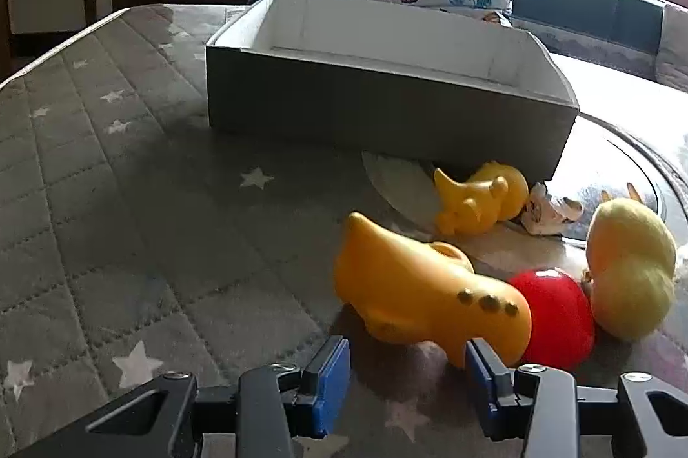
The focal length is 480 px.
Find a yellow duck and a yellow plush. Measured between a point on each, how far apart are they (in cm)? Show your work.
Yellow duck: pixel (414, 292), depth ≈ 20.2 cm
Yellow plush: pixel (632, 251), depth ≈ 24.0 cm
Difference across the image ≈ 12.0 cm
Depth difference = 24.0 − 20.2 = 3.8 cm
Distance = √(difference across the image² + depth difference²) = √(12.0² + 3.8²) = 12.6 cm
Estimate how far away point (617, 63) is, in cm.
187.8
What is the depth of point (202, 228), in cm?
26.7
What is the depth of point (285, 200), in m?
0.300
